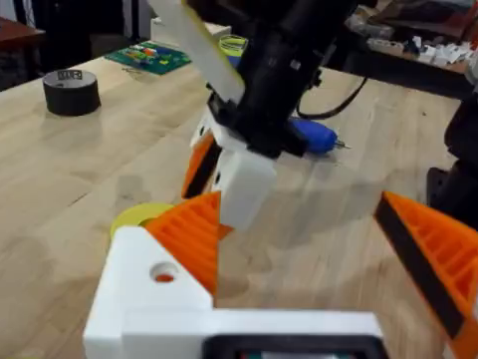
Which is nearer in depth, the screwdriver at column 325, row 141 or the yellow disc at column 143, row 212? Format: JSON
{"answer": "yellow disc"}
